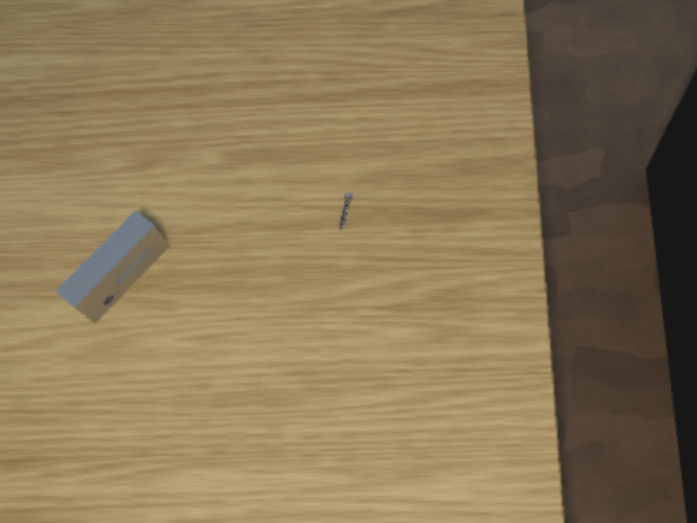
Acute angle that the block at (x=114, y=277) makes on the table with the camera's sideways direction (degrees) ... 49
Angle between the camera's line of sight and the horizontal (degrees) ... 70
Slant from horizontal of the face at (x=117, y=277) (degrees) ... 90
